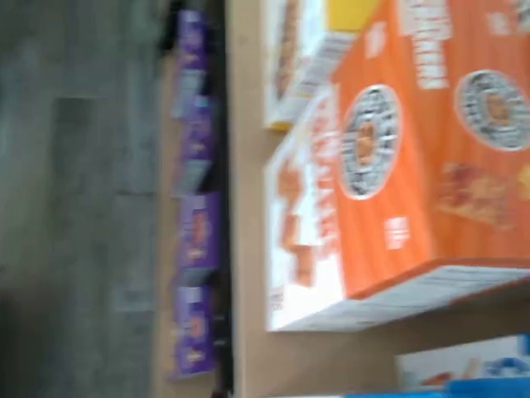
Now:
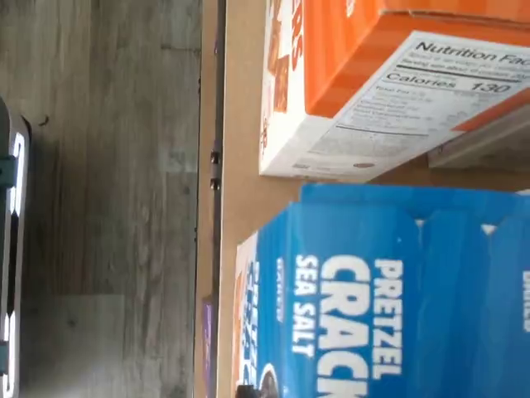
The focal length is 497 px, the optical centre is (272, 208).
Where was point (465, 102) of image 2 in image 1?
[462, 292]
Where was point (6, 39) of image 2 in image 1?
out of view
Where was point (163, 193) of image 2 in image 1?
[116, 335]
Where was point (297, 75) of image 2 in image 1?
[328, 266]
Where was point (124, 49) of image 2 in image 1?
[80, 195]
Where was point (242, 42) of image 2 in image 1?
[248, 220]
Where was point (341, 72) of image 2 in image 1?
[386, 280]
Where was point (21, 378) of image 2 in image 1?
out of view
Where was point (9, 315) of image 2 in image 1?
out of view
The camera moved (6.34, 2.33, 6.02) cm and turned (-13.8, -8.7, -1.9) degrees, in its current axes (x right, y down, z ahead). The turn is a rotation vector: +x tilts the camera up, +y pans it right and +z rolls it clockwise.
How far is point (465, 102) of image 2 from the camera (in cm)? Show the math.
In image 1: (462, 292)
Lens distortion: small
With the camera's turn undone = (462, 292) rotated by (13.8, 8.7, 1.9) degrees = (550, 181)
Parallax in x = 550 - 465 = 85 px
Pixels from centre = 550 - 272 = 278 px
Depth = (focal length × move right - pixels from centre × move ahead) / parallax = (497 × 6.34 - 278 × 6.02) / 85 = (3150.98 - 1673.56) / 85 = 1477.42 / 85 = 17.4 cm
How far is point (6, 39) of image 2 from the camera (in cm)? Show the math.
In image 1: out of view, so can't triangulate
Estimated depth ≈ 101.4 cm
